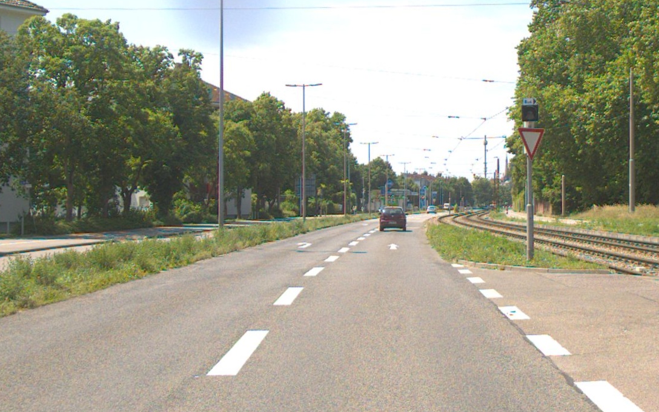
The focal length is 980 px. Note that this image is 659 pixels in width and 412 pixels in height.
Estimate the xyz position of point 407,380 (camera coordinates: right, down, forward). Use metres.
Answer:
(0.67, 1.42, 8.35)

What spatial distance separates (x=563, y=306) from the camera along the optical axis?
1392 centimetres

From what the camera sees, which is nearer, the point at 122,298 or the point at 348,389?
the point at 348,389

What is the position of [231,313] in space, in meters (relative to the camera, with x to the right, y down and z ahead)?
(-1.41, 1.47, 14.26)

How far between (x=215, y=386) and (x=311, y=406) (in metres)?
1.16

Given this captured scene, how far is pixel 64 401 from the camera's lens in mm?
7819

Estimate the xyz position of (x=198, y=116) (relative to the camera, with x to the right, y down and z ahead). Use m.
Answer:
(-10.10, -6.64, 76.87)

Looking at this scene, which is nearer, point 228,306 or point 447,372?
point 447,372

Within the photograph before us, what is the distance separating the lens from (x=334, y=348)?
10.5 m

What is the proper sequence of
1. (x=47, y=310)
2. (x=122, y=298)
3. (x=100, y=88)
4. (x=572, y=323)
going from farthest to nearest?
(x=100, y=88)
(x=122, y=298)
(x=47, y=310)
(x=572, y=323)

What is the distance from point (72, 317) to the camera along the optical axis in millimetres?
14077

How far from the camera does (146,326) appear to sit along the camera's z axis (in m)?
12.8

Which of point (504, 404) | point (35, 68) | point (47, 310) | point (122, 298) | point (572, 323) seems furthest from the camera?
point (35, 68)

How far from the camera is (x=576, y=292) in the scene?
15.9m

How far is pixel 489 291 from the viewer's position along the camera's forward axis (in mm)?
17032

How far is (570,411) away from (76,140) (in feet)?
159

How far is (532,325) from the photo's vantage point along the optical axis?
11931 mm

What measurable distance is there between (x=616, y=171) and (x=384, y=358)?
7151 cm

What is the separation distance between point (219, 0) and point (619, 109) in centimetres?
4801

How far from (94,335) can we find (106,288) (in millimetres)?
6760

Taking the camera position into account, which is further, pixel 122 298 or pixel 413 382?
pixel 122 298

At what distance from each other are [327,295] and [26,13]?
55458 millimetres

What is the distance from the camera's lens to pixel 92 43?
56.4 metres
